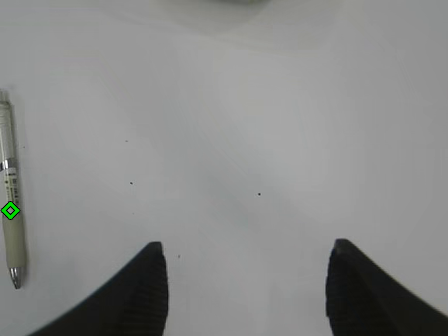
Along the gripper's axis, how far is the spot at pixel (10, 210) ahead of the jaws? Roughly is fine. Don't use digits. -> one hundred fifty millimetres
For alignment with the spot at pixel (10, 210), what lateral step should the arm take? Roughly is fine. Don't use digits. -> left: one hundred seventy-one millimetres
